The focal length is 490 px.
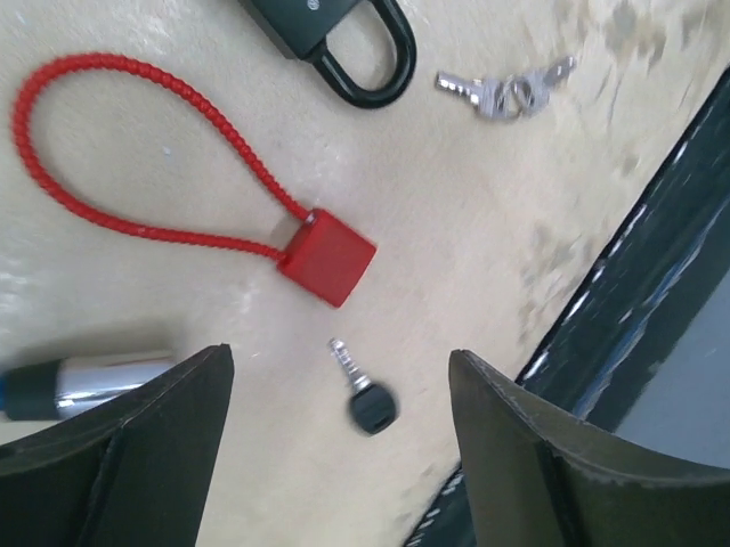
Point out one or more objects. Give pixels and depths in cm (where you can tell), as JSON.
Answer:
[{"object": "red lock", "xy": [327, 256], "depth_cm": 20.6}, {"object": "black key", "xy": [367, 399], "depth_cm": 25.6}, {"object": "silver keys", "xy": [503, 92], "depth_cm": 23.4}, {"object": "padlock", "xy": [331, 34]}, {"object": "counter", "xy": [160, 137], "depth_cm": 18.3}]

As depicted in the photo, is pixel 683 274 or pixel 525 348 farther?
pixel 683 274

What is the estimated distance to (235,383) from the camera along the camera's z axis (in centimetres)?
22.7

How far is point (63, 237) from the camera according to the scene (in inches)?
7.07

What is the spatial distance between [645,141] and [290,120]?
0.707ft

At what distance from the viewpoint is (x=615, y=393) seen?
1.125 ft

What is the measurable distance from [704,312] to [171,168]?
373 millimetres

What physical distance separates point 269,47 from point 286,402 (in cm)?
16.0

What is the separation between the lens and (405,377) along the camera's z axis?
0.268m

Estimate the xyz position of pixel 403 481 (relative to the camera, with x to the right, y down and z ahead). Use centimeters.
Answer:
(2.3, 12.6, 29.3)

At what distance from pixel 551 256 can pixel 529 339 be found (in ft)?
0.172

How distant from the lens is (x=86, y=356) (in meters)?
0.195

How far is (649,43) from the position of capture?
0.875ft

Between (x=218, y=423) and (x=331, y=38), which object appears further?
(x=331, y=38)

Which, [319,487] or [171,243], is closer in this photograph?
[171,243]

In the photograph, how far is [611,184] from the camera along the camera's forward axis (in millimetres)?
288

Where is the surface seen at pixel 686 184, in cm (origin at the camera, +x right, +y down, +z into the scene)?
(20.5, -5.7, 31.0)

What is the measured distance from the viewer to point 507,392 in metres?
0.105
